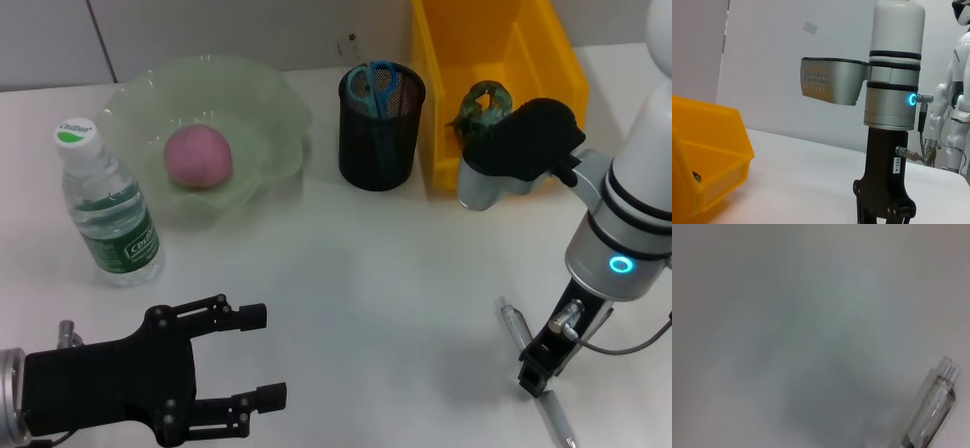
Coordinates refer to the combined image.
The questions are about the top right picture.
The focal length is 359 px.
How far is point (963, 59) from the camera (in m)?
1.983
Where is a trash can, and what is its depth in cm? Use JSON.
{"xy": [712, 145], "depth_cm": 50.7}
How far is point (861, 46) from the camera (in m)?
0.824
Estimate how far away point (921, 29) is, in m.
0.409
